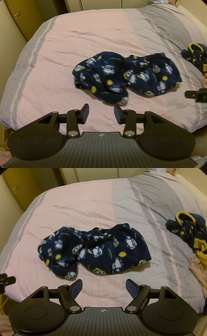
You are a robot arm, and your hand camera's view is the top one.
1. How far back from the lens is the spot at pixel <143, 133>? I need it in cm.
5.2 centimetres.
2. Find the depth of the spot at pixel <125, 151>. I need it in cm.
3.8 centimetres.
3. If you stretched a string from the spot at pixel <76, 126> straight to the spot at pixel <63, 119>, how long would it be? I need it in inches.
1.2 inches.
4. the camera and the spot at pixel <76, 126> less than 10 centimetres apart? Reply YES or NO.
YES.
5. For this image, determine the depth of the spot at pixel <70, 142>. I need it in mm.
45 millimetres.
